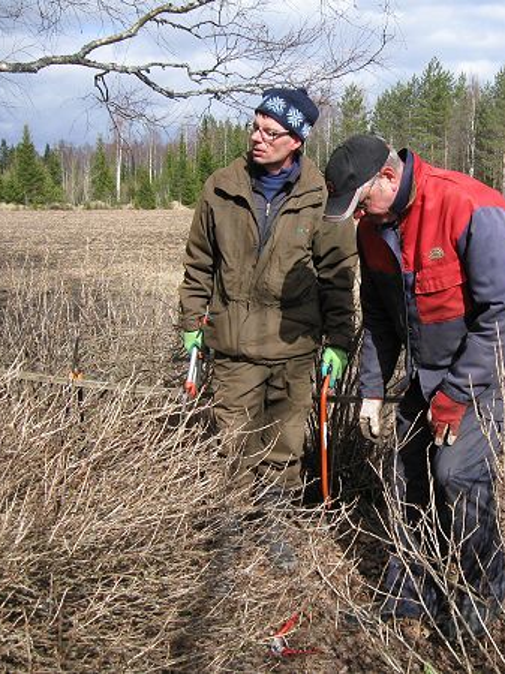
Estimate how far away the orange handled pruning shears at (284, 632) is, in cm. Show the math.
Edge pixels: (269, 648), (317, 648)
True span across the view ≈ 17.3 cm
Apparent span = 317 - 269 = 48 px
Focal length ≈ 840 px
Distance from the camera = focal length × true span / apparent span = 840 × 17.3 / 48 = 302.8 cm
